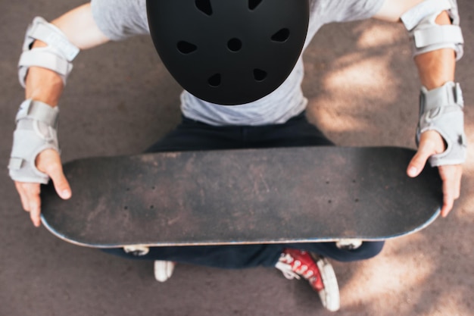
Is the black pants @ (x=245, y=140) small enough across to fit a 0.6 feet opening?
no
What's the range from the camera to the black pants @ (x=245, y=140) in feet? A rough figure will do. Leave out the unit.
4
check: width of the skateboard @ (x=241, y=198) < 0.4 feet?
no
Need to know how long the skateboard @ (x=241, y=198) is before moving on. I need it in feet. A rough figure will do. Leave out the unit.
3
